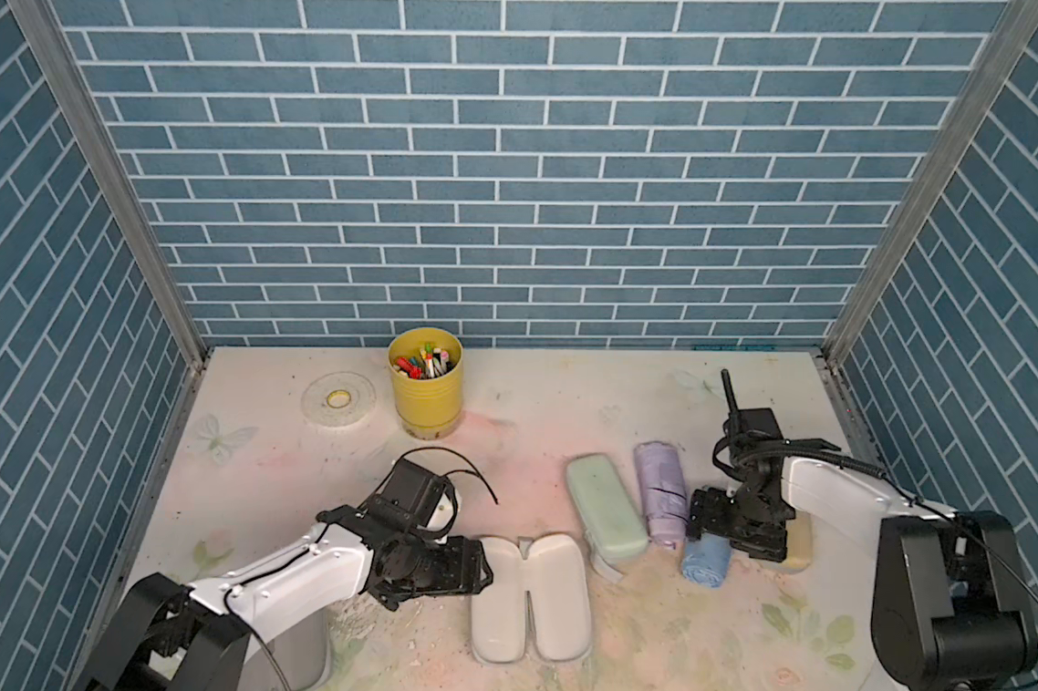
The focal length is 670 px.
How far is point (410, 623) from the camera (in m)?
0.910
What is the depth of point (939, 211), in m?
1.002
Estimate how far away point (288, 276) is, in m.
1.143
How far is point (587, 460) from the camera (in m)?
1.048
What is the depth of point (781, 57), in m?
0.872
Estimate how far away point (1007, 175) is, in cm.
87.1
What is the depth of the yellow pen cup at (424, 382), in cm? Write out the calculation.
Edge pixels: (424, 325), (424, 439)
Actual span ≈ 18.3 cm
Span in pixels = 439 - 325 = 114 px
Distance from the camera = focal length · actual span / span in pixels = 670 · 18.3 / 114 = 107.6 cm
